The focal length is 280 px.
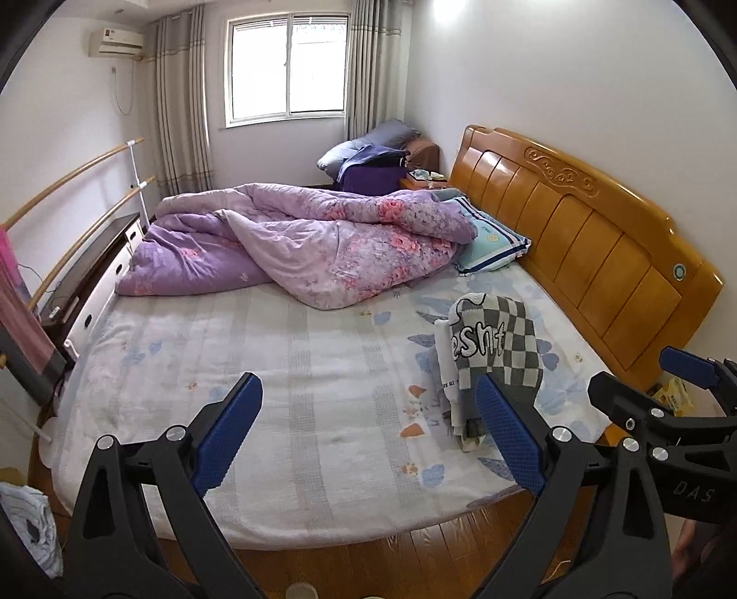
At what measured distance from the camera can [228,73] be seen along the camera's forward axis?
2.088 meters

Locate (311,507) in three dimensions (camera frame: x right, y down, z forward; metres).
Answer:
(-0.129, 0.467, 0.490)

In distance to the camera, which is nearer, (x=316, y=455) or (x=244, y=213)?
(x=316, y=455)

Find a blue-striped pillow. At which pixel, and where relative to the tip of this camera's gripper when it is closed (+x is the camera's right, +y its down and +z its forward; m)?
(493, 244), offset (0.578, -0.276, 1.082)

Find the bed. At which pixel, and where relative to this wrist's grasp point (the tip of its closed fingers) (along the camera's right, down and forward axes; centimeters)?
[277,369], offset (-26.8, 17.6, 64.5)

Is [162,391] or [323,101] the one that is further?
[323,101]

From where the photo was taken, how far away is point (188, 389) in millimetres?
677

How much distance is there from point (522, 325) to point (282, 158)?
10.079 ft

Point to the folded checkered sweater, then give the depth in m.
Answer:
[500, 348], 0.644 m

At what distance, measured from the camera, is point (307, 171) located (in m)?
3.021

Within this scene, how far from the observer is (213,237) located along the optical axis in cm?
114.6

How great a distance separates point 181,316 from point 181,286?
0.143 meters

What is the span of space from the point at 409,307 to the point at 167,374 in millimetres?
864

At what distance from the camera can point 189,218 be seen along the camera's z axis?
1.214m

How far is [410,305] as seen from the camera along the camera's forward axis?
1.020m

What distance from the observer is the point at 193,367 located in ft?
2.424

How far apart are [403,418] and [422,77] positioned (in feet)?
9.844

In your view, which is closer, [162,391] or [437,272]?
[162,391]

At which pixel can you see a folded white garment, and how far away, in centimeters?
[445,364], 69.5 centimeters

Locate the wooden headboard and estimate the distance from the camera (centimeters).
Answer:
(576, 231), 91.1 centimeters

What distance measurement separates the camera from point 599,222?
800mm

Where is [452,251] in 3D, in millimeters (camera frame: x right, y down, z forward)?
(351, -190, 1147)

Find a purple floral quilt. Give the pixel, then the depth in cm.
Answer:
(313, 240), 107.2 cm
